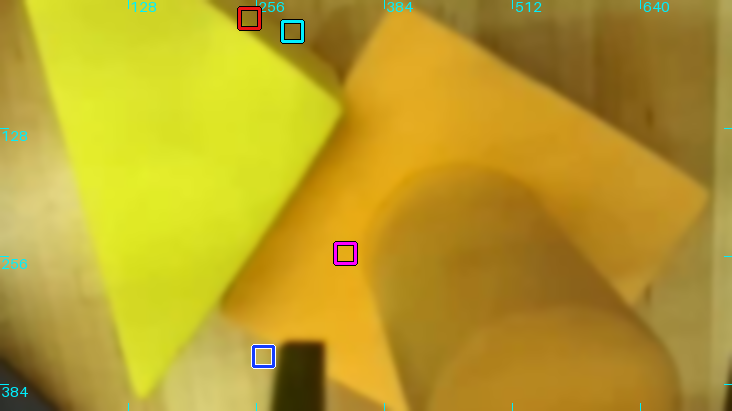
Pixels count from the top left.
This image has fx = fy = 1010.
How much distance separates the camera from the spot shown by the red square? 19.9 cm
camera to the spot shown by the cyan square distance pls 22.2 cm
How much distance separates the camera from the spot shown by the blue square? 24.2 cm
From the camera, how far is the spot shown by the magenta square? 21.1 cm
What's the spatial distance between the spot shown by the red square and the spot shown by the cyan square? 2.4 cm
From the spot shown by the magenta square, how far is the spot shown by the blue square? 4.6 cm
